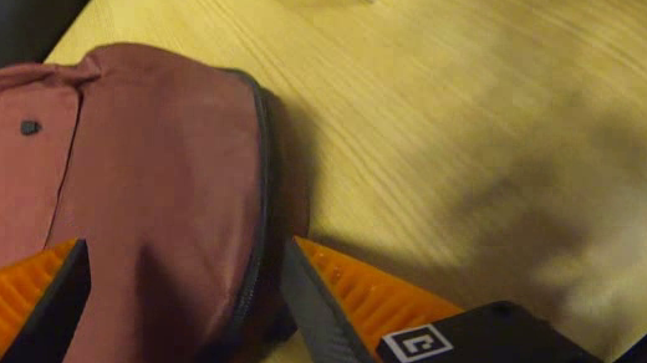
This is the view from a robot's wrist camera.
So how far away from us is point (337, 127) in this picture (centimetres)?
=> 22.0
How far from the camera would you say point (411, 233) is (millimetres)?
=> 183
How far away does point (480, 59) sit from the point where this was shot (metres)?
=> 0.192
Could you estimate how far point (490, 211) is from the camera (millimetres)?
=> 171
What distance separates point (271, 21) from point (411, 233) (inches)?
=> 7.8
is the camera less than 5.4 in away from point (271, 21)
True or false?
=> false
